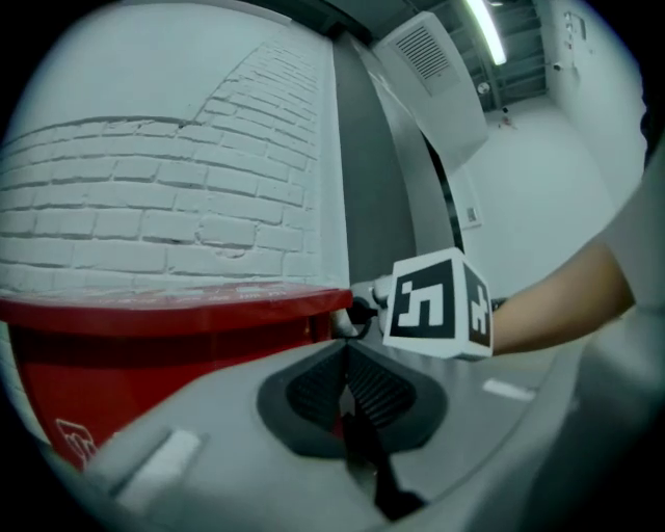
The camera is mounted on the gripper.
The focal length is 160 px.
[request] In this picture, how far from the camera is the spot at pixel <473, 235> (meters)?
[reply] Approximately 2.027 m
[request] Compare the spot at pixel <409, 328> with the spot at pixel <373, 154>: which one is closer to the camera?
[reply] The spot at pixel <409, 328>
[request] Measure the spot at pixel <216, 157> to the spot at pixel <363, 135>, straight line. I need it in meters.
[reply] Approximately 0.407 m
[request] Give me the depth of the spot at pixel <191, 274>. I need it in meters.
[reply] Approximately 0.232 m
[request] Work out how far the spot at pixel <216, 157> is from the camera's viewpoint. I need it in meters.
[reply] Approximately 0.270 m
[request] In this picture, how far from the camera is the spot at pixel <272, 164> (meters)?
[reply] Approximately 0.359 m
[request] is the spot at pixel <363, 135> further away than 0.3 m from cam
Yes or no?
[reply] Yes
